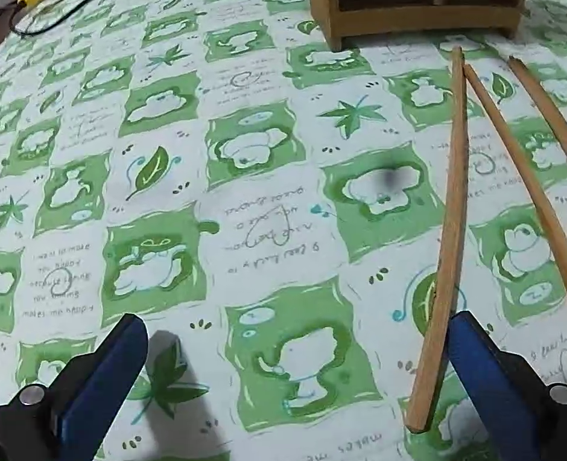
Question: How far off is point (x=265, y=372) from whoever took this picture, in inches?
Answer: 4.4

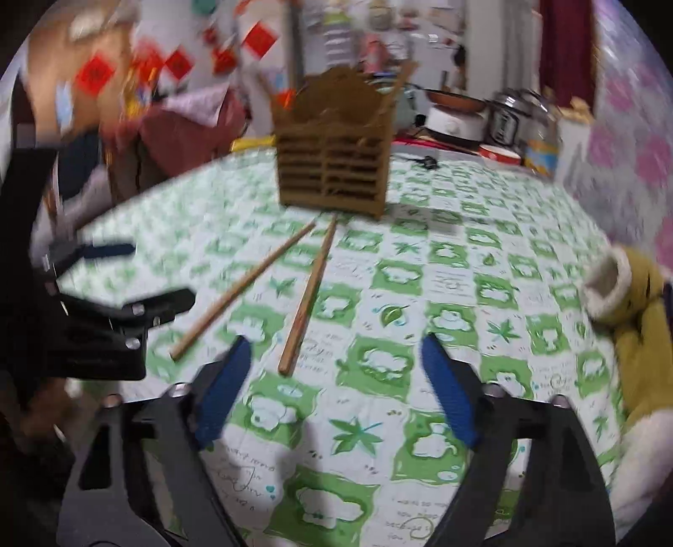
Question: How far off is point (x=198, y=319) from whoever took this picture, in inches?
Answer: 7.3

